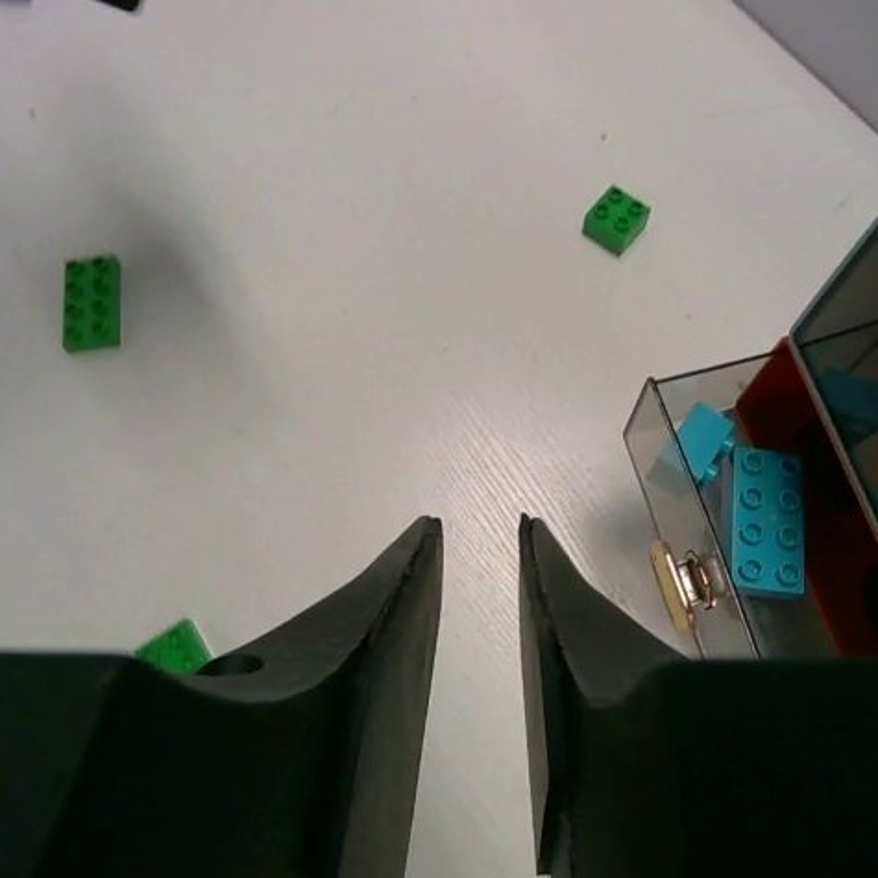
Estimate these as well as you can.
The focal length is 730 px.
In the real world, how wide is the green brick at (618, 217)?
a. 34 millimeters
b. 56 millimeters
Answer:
a.
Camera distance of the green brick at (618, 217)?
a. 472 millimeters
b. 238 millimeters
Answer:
a.
